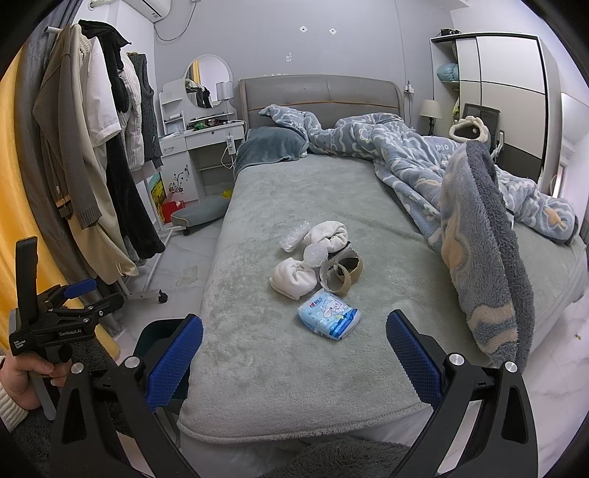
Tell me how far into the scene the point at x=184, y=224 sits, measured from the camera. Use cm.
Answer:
About 142.5 cm.
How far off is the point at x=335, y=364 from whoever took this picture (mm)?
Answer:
About 234 mm.
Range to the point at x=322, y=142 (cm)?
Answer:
About 116.3 cm.
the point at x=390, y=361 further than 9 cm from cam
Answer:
Yep.
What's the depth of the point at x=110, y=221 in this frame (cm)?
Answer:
About 57.0 cm.
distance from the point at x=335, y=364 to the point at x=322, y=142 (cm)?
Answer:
About 118.2 cm.
